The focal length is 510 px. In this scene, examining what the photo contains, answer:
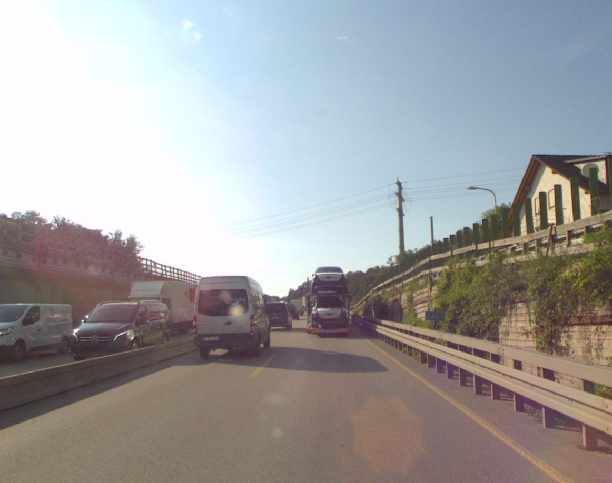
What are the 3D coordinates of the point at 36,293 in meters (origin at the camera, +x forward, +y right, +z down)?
(29.23, -15.24, 3.03)

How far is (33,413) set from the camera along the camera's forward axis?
756cm

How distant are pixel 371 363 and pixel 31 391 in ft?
26.4

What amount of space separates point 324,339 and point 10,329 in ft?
43.4

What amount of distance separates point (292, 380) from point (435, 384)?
2.96 metres

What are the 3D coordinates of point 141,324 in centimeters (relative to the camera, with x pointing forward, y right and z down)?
(1693, -543, 279)

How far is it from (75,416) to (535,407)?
6548mm

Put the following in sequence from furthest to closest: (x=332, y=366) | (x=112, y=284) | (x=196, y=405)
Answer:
(x=112, y=284)
(x=332, y=366)
(x=196, y=405)

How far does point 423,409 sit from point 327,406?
4.72 feet

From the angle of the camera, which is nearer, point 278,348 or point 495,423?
point 495,423

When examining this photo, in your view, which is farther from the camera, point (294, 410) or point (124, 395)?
point (124, 395)

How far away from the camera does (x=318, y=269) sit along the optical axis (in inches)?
1033

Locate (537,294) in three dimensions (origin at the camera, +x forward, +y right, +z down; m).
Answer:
(9.44, 4.36, 1.00)

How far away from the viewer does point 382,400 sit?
315 inches

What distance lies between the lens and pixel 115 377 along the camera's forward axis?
11.8 metres

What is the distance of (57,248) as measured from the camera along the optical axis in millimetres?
29665

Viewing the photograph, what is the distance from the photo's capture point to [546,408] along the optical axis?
6.11 meters

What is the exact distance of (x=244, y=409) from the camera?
296 inches

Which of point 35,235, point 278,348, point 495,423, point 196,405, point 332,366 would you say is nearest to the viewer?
point 495,423

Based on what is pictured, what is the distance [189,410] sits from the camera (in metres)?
7.47

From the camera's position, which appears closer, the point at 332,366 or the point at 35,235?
the point at 332,366

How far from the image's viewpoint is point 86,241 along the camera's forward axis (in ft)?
111

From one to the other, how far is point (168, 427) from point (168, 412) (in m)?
1.03
